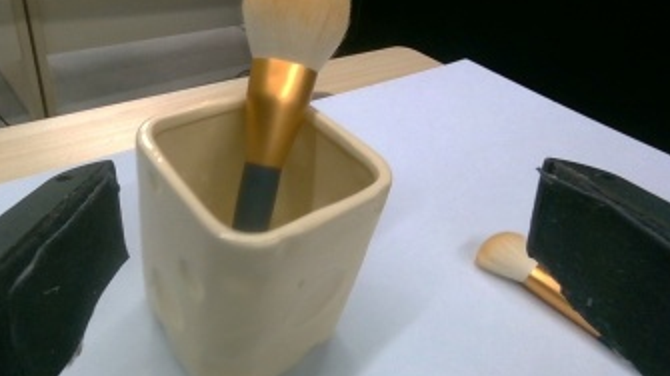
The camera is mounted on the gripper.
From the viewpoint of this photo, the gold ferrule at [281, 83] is 18.3 cm away.
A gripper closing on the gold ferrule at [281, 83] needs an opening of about 2.4 cm.
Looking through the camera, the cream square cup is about 14.1 cm away.
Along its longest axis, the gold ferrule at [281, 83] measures 4.4 cm.
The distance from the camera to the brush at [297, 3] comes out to 17.4 cm.
